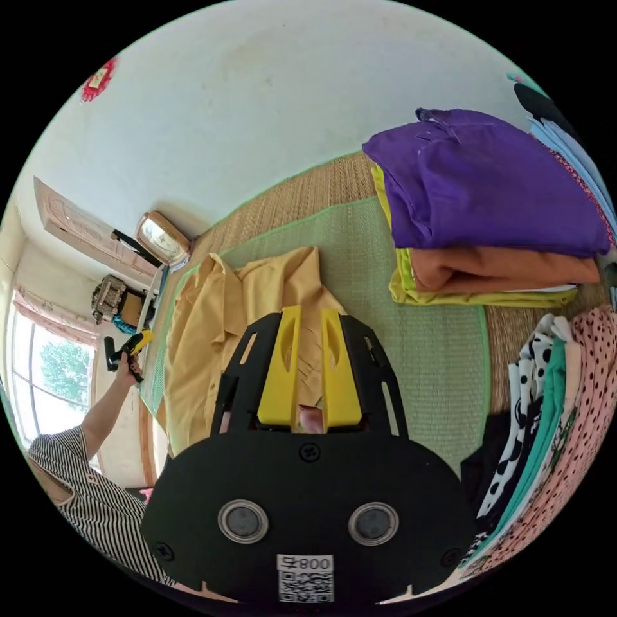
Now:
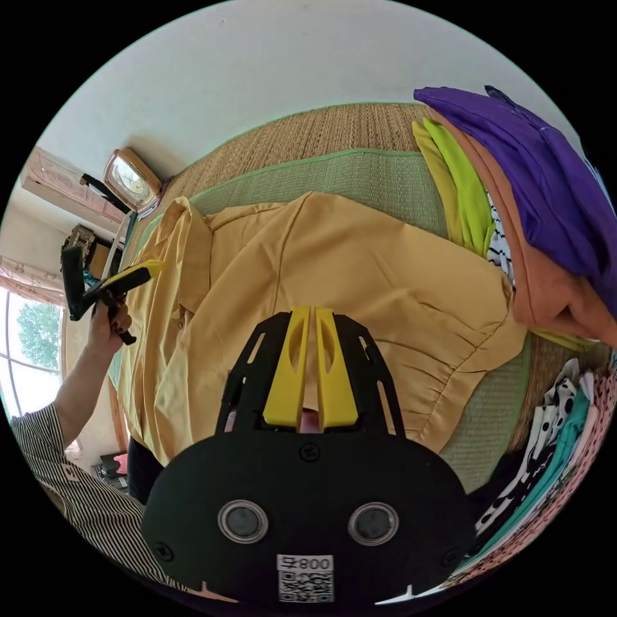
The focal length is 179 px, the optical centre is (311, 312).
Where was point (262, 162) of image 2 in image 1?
[270, 225]
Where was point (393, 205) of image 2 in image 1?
[357, 244]
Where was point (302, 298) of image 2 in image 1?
[304, 316]
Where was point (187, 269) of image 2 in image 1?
[228, 307]
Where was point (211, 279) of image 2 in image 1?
[244, 316]
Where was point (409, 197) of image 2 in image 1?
[368, 235]
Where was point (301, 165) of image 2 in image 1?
[297, 225]
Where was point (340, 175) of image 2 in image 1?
[322, 229]
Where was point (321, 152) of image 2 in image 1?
[309, 212]
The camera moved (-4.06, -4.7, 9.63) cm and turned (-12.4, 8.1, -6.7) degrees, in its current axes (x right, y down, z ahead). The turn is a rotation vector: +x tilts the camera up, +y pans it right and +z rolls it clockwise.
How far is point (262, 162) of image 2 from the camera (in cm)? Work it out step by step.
Same point in image 1: (270, 225)
Lens distortion: too large to triangulate
Estimated depth ≈ 28.4 cm
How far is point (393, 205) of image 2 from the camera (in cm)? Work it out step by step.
Same point in image 1: (357, 244)
Lens distortion: too large to triangulate
Estimated depth ≈ 18.3 cm
